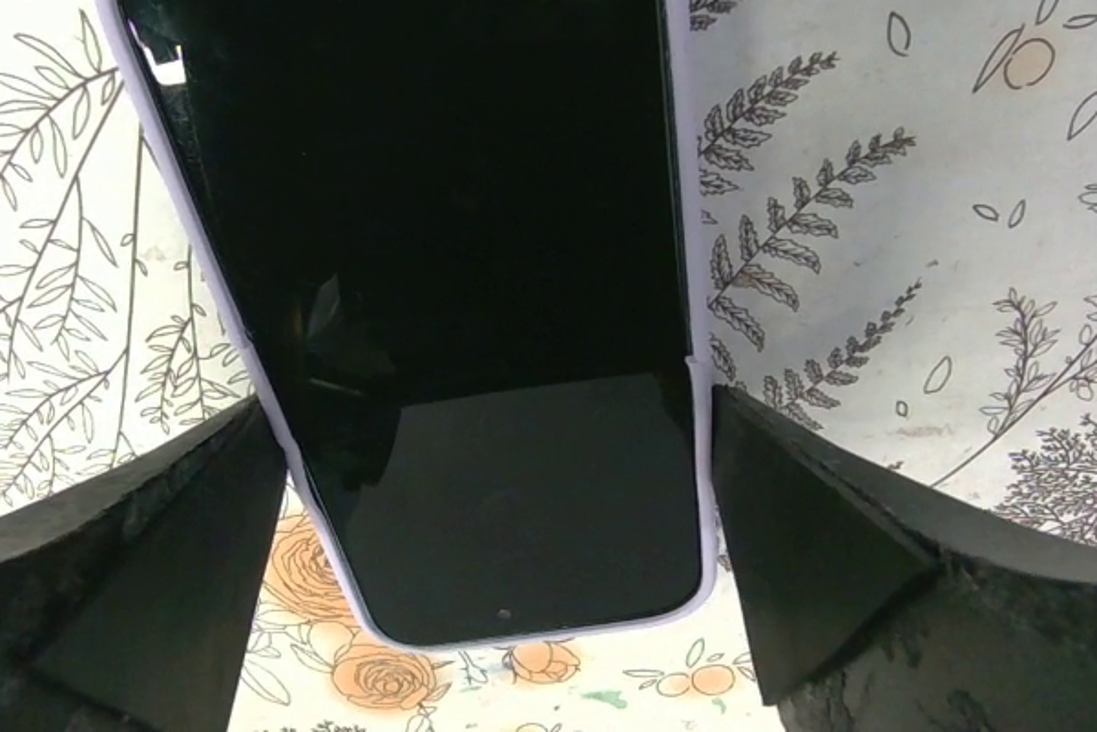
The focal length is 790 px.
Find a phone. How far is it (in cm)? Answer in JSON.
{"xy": [393, 20], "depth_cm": 10.1}
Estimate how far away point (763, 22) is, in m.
0.114
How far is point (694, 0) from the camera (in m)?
0.112
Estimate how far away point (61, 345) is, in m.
0.142
